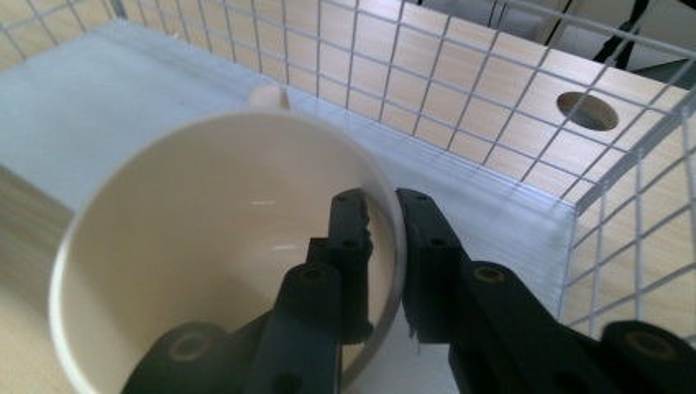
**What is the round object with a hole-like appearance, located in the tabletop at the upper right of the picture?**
A round hole in the tabletop

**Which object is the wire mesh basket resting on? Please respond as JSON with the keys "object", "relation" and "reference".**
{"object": "wire mesh basket", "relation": "on", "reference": "light wooden table"}

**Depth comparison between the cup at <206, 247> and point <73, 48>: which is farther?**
point <73, 48>

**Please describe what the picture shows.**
A black robotic gripper grasps the rim of a cream-coloured cup above a wire mesh basket with a pale base, which rests on a light wooden surface.

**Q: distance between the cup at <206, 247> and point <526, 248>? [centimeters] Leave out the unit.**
16.8

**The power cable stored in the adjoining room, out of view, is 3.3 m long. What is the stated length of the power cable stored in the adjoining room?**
3.3 m

